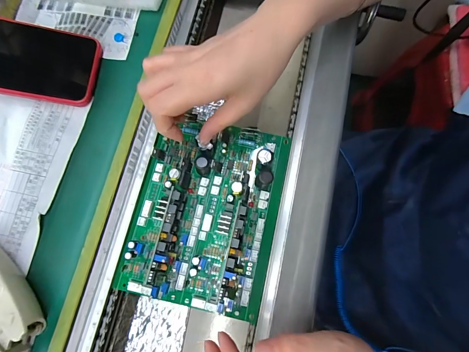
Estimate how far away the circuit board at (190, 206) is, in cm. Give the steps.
Edges: (230, 127), (185, 306)
Real span ≈ 17.1 cm
Span in the image = √((230 − 185)² + (306 − 127)²) = 185 px
Focal length ≈ 290 px
Depth = focal length × real span / span in the image = 290 × 17.1 / 185 = 26.8 cm
